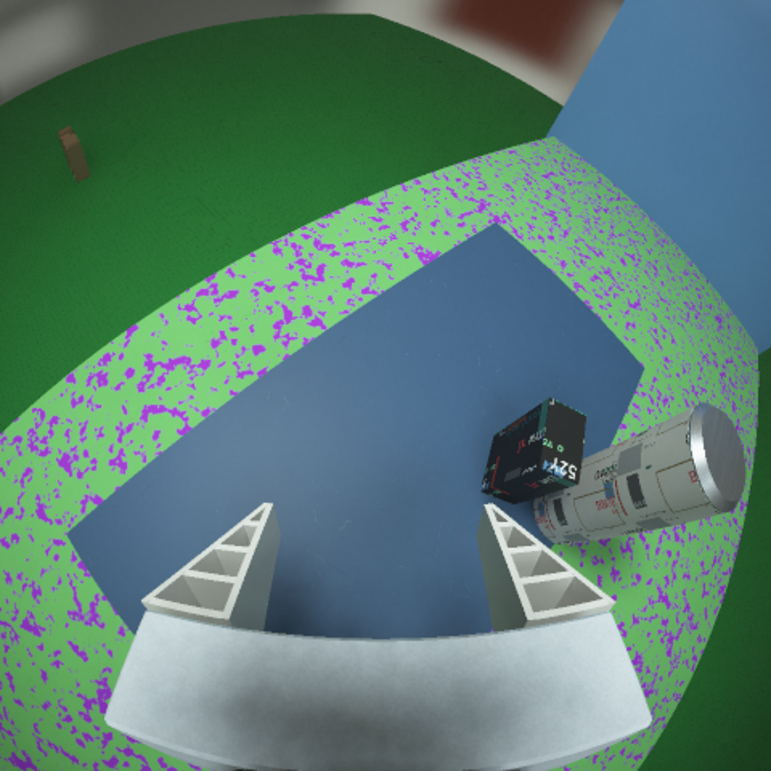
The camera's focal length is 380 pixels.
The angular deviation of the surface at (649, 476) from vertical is 0 degrees.
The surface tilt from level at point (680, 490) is 90 degrees.
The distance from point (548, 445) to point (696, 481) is 8 cm.
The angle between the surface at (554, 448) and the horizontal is 0 degrees.
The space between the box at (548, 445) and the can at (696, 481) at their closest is 1 cm.
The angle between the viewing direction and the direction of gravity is 28 degrees.
